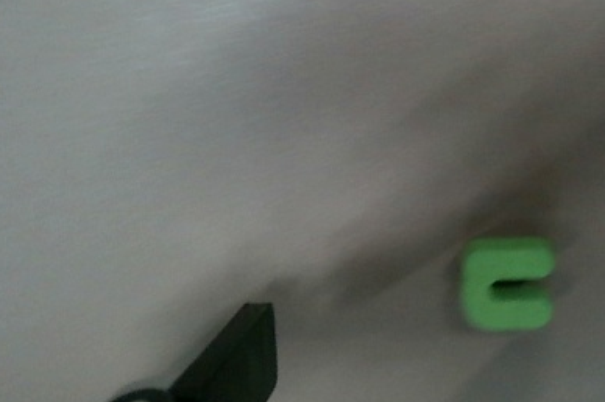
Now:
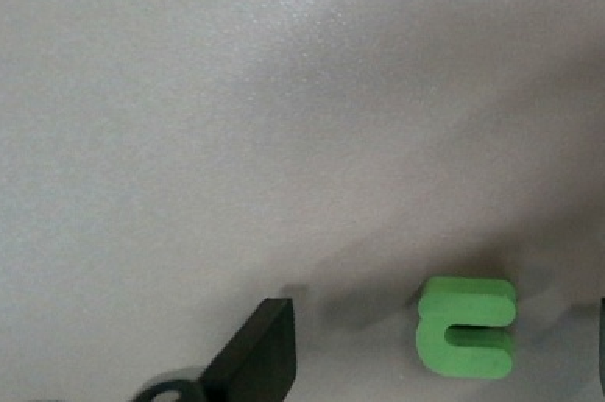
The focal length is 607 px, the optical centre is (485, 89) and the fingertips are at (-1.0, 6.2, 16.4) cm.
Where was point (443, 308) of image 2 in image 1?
[485, 266]
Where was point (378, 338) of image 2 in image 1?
[411, 304]
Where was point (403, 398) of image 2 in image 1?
[445, 356]
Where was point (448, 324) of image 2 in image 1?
[491, 281]
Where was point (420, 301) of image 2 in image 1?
[464, 262]
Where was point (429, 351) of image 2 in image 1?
[474, 308]
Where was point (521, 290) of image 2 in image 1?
[555, 243]
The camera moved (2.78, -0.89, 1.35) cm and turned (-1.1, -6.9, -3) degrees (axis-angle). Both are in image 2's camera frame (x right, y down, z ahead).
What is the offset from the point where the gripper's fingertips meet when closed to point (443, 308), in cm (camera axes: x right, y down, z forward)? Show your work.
Same point in image 1: (485, 266)
Lens distortion: small
Corrected for the turn = (485, 266) rotated by (1.1, 6.9, 3) degrees = (549, 256)
Parallax in x = 549 - 443 = 106 px
Pixels from centre = 549 - 485 = 64 px
Depth = (focal length * move right - pixels from centre * move ahead) / parallax = (607 * 2.78 - 64 * 1.35) / 106 = (1687.46 - 86.4) / 106 = 1601.06 / 106 = 15.1 cm
Right of the camera = (x - centre x) * depth / focal length = (443 - 485) * 15.1 / 607 = -1.0 cm
Down from the camera = (y - centre y) * depth / focal length = (308 - 89) * 15.1 / 607 = 5.4 cm
From the fingertips = (right, down, depth) - fingertips = (-1.0, 5.4, 15.1) - (-1.0, 6.2, 16.4) = (0.0, -0.8, -1.3) cm
Would the fingertips close on that exact spot? yes
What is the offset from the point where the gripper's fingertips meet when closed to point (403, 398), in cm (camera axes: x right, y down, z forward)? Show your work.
Same point in image 1: (445, 356)
Lens distortion: small
Corrected for the turn = (445, 356) rotated by (1.1, 6.9, 3) degrees = (505, 341)
Parallax in x = 505 - 403 = 102 px
Pixels from centre = 505 - 485 = 20 px
Depth = (focal length * move right - pixels from centre * move ahead) / parallax = (607 * 2.78 - 20 * 1.35) / 102 = (1687.46 - 27) / 102 = 1660.46 / 102 = 16.3 cm
Right of the camera = (x - centre x) * depth / focal length = (403 - 485) * 16.3 / 607 = -2.2 cm
Down from the camera = (y - centre y) * depth / focal length = (398 - 89) * 16.3 / 607 = 8.3 cm
From the fingertips = (right, down, depth) - fingertips = (-2.2, 8.3, 16.3) - (-1.0, 6.2, 16.4) = (-1.2, 2.1, -0.1) cm
Would the fingertips close on that exact spot? no
